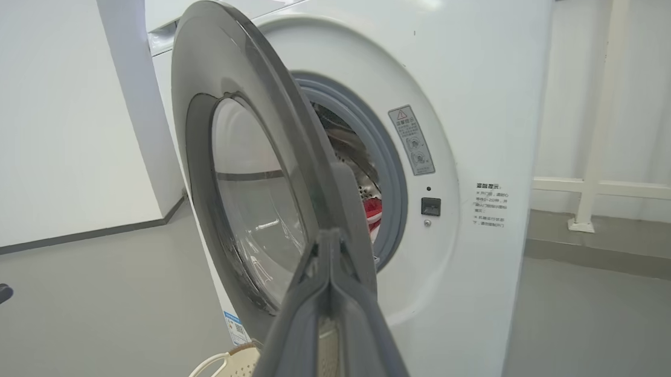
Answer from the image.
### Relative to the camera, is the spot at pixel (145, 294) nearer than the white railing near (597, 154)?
no

